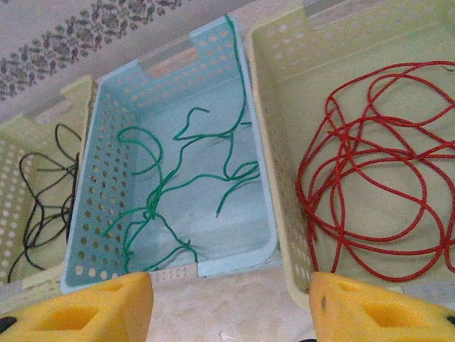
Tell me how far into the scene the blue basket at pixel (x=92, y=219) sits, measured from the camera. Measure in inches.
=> Somewhere near 12.5 inches.
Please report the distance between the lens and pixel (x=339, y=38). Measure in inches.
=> Looks like 13.1 inches.
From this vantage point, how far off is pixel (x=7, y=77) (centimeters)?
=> The depth is 60.3 centimeters.
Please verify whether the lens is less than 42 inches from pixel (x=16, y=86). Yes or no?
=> yes
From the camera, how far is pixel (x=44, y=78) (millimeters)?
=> Maybe 614 millimeters.
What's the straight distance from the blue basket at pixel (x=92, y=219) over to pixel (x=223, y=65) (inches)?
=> About 10.0 inches, straight-line.
